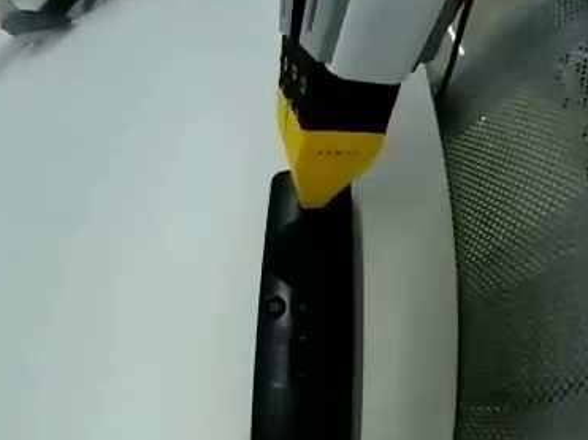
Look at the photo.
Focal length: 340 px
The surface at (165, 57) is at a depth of 245 mm.
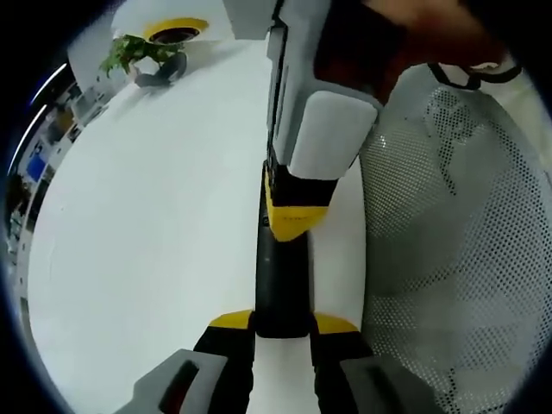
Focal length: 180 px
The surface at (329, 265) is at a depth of 139 mm.
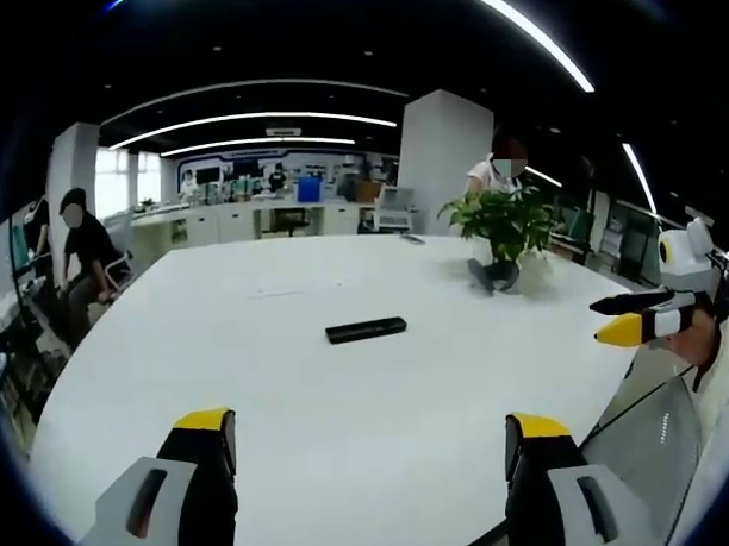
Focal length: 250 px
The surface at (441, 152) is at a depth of 2460 mm.
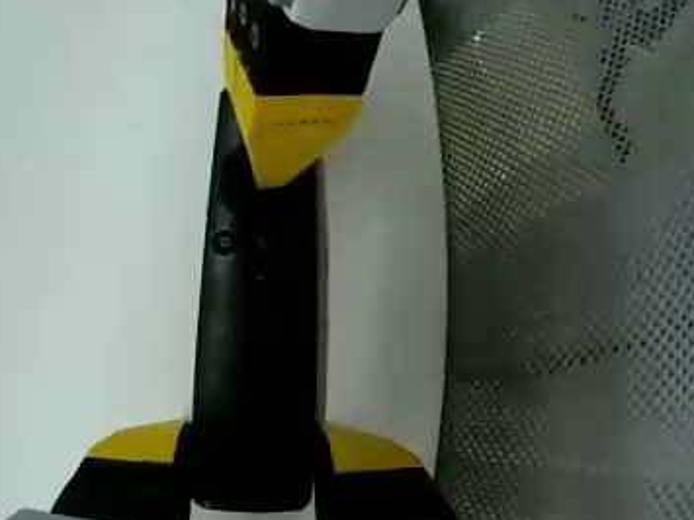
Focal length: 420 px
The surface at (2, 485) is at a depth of 98 mm.
